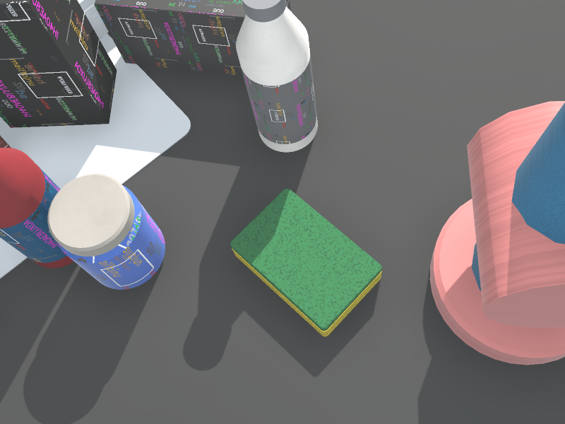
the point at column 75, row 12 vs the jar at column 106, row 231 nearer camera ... the jar at column 106, row 231
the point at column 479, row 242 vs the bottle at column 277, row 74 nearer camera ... the point at column 479, row 242
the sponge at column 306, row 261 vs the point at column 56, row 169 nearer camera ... the sponge at column 306, row 261
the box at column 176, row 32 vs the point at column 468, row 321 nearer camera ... the point at column 468, row 321
